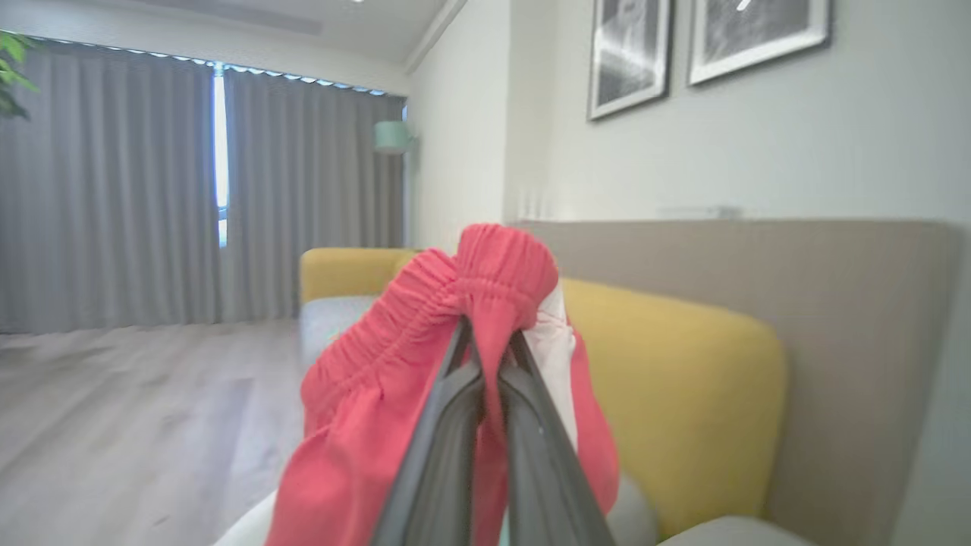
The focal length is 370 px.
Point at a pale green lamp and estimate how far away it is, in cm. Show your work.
Position in the image: (392, 137)
Edges: (374, 138), (413, 138)
Size in pixels = 413 - 374 = 39 px
Real size ≈ 30.4 cm
Distance = focal length · real size / size in pixels = 370 · 30.4 / 39 = 288.4 cm
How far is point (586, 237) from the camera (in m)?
1.39
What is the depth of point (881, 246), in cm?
66.6
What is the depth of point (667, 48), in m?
1.28
